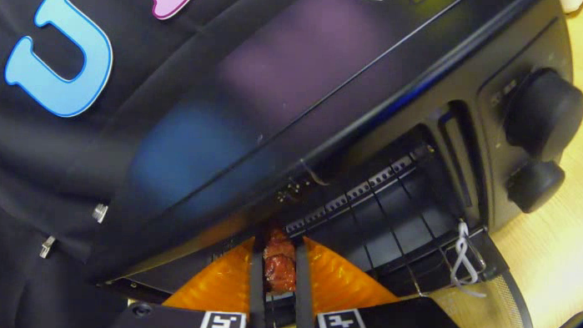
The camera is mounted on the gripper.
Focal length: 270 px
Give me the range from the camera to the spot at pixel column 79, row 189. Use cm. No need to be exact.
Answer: Estimated at 64 centimetres.
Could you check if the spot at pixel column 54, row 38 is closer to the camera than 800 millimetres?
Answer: Yes
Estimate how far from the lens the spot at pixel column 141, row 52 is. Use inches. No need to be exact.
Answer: The spot at pixel column 141, row 52 sits about 19 inches away.
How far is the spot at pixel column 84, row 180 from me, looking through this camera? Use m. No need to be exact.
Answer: It's 0.63 metres away.
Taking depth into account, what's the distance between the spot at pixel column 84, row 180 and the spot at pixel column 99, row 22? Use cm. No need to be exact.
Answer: I'd say 51 centimetres.
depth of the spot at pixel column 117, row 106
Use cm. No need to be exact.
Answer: It's about 54 centimetres away.
